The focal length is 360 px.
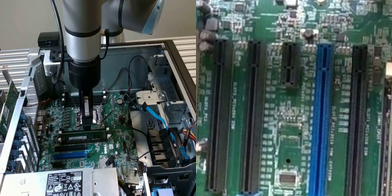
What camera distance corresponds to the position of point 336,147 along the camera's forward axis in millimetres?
213

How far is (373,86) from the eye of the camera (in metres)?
0.209

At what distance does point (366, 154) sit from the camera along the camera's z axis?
0.682ft

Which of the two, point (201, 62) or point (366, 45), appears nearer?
point (366, 45)

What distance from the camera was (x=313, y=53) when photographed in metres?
0.218

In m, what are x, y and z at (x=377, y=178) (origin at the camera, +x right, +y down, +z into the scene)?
(0.049, 0.048, 0.205)

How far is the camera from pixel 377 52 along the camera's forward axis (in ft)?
0.687

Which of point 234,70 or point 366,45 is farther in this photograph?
point 234,70

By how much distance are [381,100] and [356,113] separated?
17 mm

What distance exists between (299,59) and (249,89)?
0.034m

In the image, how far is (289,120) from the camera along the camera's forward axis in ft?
0.718

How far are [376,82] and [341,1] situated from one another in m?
0.054

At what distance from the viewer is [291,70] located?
21.0cm

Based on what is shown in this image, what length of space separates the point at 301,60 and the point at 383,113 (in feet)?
0.193

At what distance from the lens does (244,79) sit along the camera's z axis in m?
0.224

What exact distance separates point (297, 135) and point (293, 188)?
3.2 centimetres

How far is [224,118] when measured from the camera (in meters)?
0.224

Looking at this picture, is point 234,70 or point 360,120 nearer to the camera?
point 360,120

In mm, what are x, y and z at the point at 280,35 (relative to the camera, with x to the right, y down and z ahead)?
(-7, -38, 222)

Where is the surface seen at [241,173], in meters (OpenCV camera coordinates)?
(-0.030, 0.044, 0.216)

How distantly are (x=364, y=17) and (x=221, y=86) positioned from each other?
9.4 centimetres
